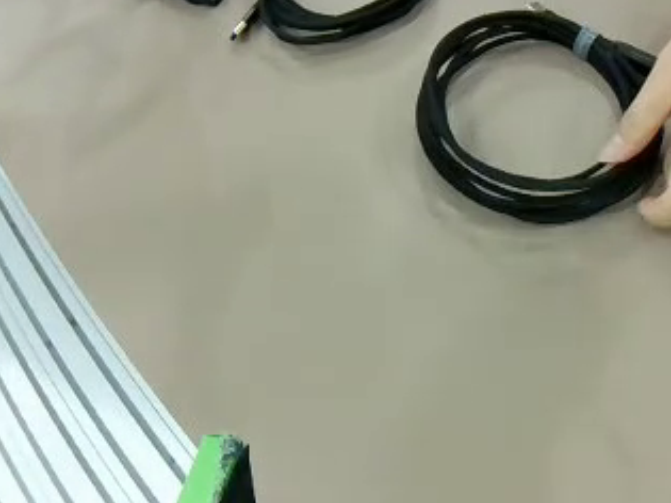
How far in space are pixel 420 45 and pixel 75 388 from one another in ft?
1.29

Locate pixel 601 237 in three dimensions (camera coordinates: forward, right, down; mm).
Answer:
(407, 146, -8)

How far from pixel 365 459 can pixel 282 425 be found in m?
0.05

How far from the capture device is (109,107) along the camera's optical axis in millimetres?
556

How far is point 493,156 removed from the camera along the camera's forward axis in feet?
1.48

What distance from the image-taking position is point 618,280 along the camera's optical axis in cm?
39.3

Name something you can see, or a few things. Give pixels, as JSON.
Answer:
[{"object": "cables", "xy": [533, 118]}]

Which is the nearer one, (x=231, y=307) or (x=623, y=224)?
(x=623, y=224)

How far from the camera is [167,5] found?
0.60 m

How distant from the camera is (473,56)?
48.2 cm

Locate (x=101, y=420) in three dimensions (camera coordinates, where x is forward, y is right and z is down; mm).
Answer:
(602, -194, 136)

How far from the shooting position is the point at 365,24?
0.51m

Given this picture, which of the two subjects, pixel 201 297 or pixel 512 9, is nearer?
pixel 201 297

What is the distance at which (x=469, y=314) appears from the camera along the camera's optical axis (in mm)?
405

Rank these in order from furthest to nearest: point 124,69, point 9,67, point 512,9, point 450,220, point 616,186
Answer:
point 9,67 > point 124,69 > point 512,9 > point 450,220 > point 616,186

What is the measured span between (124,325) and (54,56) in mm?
279

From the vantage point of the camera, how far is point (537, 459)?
1.179ft

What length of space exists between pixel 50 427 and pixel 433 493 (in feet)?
1.25
